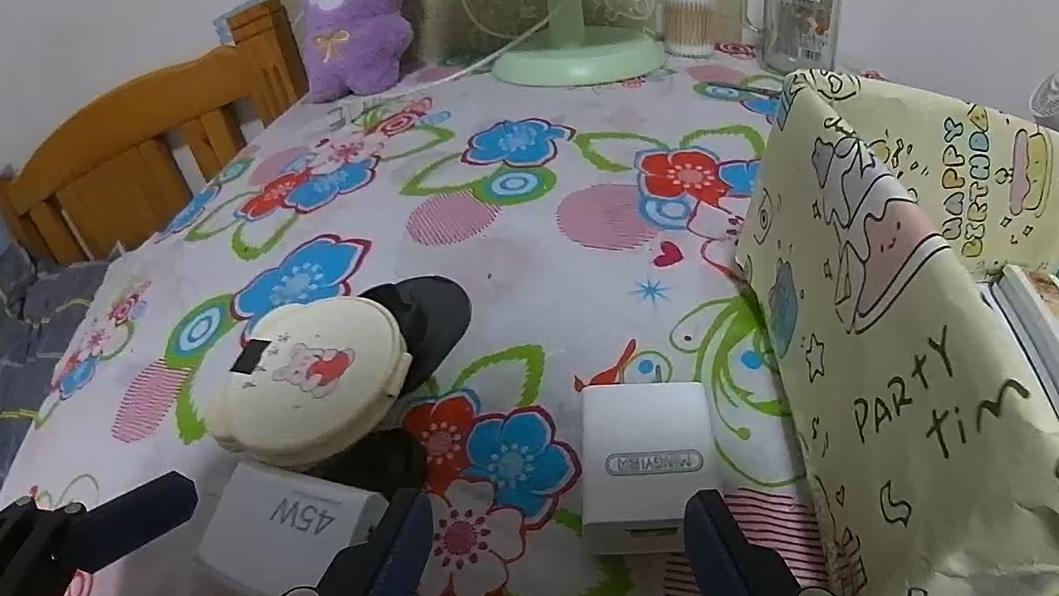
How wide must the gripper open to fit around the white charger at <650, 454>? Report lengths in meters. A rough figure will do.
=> 0.04
